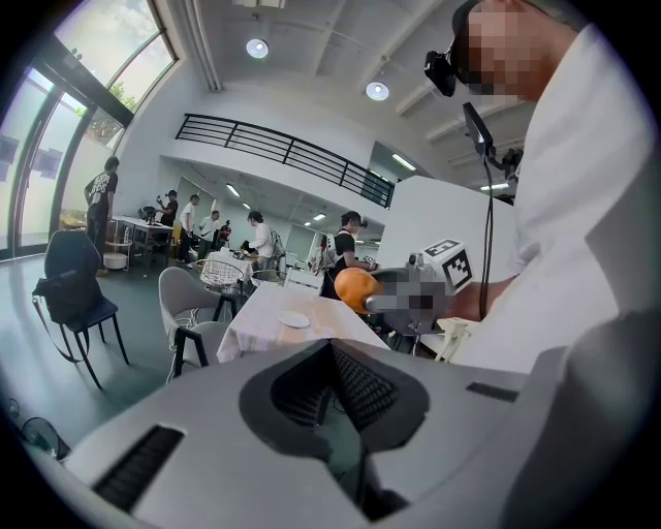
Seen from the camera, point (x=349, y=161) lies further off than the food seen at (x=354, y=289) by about 351 cm.
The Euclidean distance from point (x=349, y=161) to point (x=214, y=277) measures 408 cm.
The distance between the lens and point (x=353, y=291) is 23 cm.
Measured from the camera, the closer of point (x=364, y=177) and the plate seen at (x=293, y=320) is the plate seen at (x=293, y=320).
